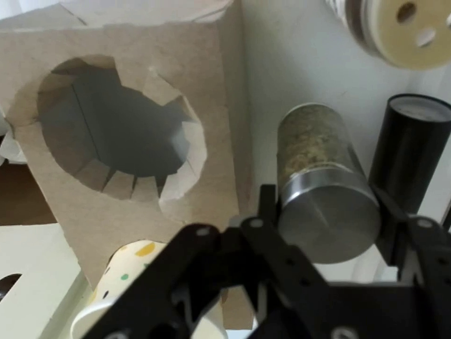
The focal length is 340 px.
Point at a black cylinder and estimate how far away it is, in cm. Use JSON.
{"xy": [411, 155], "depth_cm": 21.4}
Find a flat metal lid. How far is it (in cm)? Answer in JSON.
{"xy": [329, 224], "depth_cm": 14.8}
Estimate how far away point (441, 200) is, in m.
0.321
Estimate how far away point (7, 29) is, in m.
0.142
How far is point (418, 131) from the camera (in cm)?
20.4
